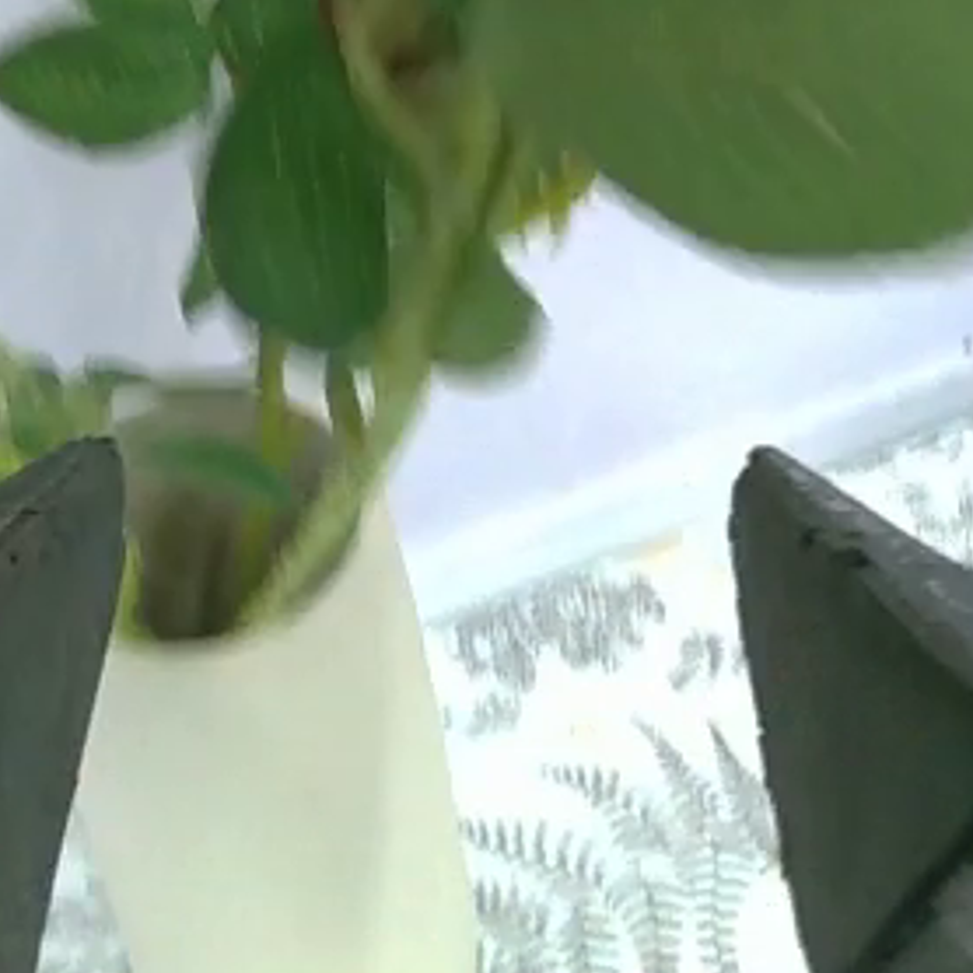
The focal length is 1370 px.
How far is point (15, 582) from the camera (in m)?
0.115
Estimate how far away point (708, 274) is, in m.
0.485
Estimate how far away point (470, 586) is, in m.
0.516
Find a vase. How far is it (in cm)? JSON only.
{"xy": [271, 831], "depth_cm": 27.7}
